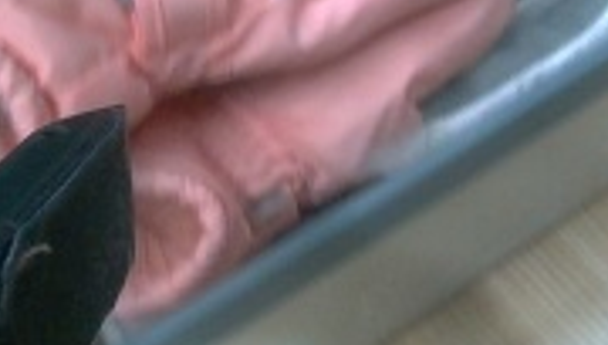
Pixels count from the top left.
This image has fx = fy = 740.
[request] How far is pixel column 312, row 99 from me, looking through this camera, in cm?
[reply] 19.6 cm
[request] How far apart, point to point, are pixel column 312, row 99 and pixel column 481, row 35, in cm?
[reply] 5.3 cm
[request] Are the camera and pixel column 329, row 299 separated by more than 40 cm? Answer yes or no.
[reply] no
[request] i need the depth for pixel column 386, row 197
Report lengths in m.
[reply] 0.165 m
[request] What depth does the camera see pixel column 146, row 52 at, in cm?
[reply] 16.7 cm
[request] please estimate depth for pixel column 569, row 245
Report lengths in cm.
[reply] 24.0 cm
